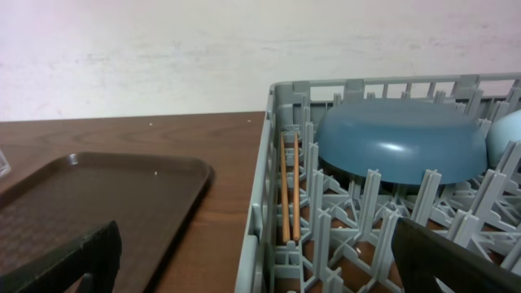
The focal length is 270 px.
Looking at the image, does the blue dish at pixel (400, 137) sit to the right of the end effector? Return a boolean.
true
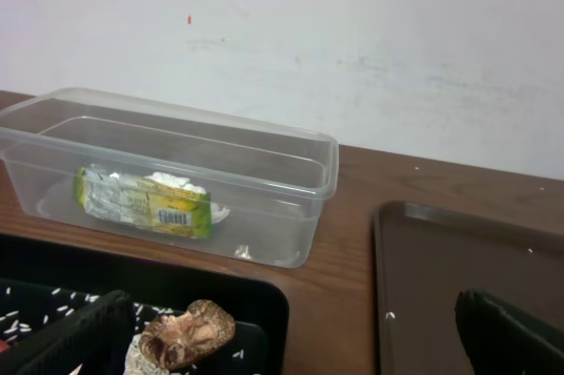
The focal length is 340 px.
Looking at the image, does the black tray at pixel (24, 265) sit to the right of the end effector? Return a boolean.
false
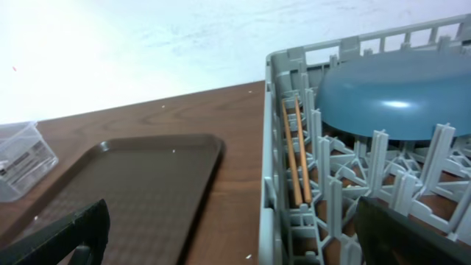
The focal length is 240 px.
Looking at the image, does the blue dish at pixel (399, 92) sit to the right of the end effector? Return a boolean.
true
